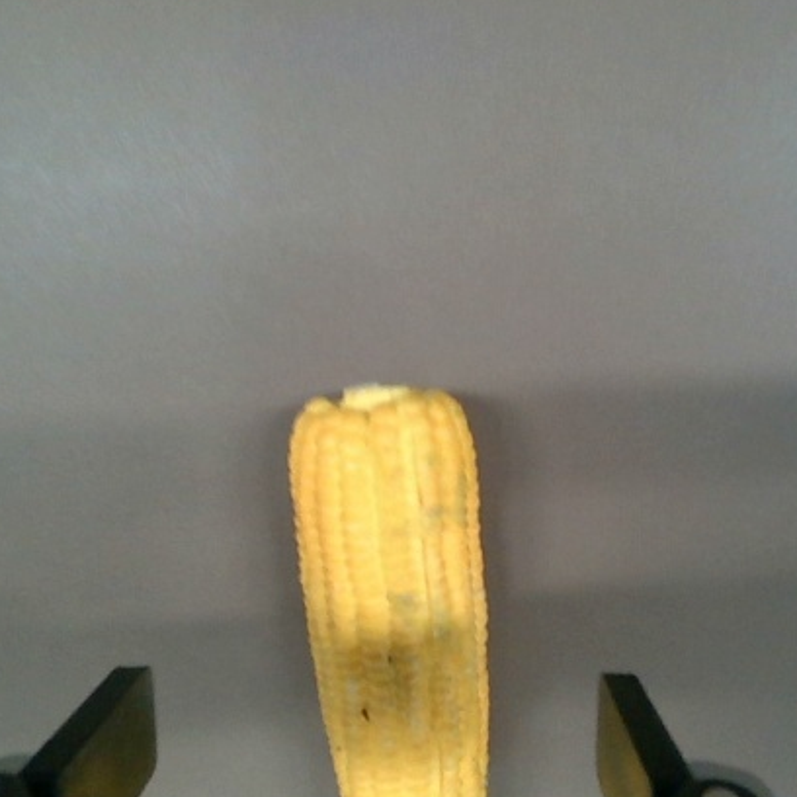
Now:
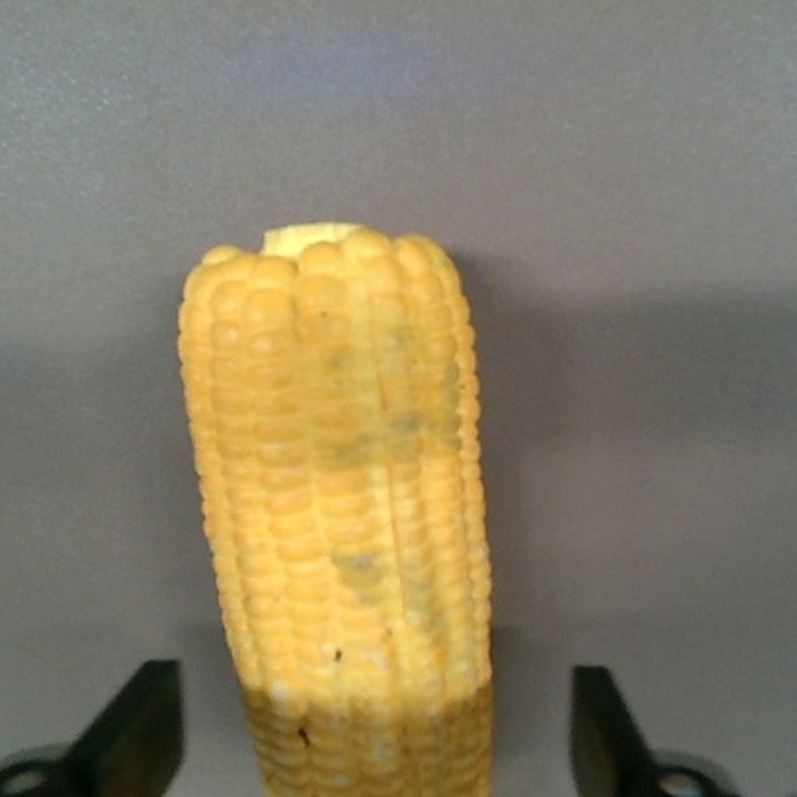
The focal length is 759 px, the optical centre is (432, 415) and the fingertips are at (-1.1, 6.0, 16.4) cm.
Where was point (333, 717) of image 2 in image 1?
[385, 701]
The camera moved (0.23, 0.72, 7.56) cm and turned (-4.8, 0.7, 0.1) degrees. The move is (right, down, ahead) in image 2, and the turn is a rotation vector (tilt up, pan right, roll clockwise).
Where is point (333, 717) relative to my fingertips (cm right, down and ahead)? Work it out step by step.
In image 1: (385, 701)
Lens distortion: small
Corrected for the turn = (385, 701) rotated by (4.8, -0.7, -0.1) degrees = (378, 631)
Parallax in y = 631 - 717 = -86 px
Pixels from centre = 631 - 415 = 216 px
Depth = (focal length × move down - pixels from centre × move ahead) / parallax = (759 × 0.72 - 216 × 7.56) / (-86) = (546.48 - 1632.96) / (-86) = -1086.48 / (-86) = 12.6 cm
Right of the camera = (x - centre x) × depth / focal length = (333 - 432) × 12.6 / 759 = -1.6 cm
Down from the camera = (y - centre y) × depth / focal length = (717 - 415) × 12.6 / 759 = 5.0 cm
From the fingertips = (right, down, depth) - fingertips = (-1.6, 5.0, 12.6) - (-1.1, 6.0, 16.4) = (-0.5, -1.0, -3.8) cm
Between the fingers? maybe
